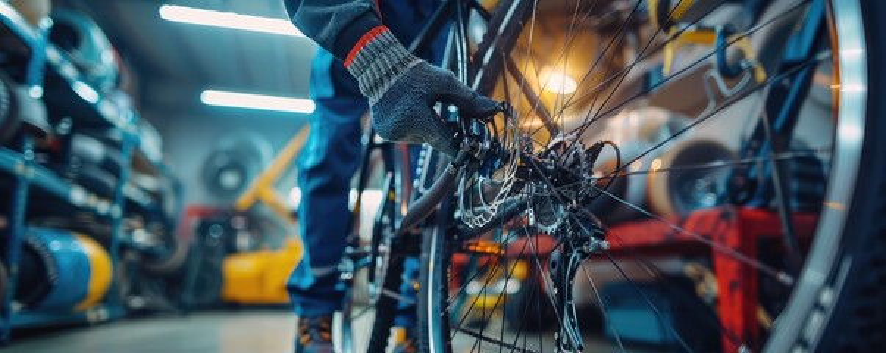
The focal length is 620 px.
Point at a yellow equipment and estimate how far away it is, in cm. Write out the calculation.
Location: (265, 264)
Edge pixels: (251, 303), (303, 128)
Span in pixels = √((303 − 251)² + (303 − 128)²) = 183 px
Physical span ≈ 122.3 cm
Depth = focal length × physical span / span in pixels = 620 × 122.3 / 183 = 414.3 cm
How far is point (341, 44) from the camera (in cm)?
80.2
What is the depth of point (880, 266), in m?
0.519
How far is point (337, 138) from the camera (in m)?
1.210
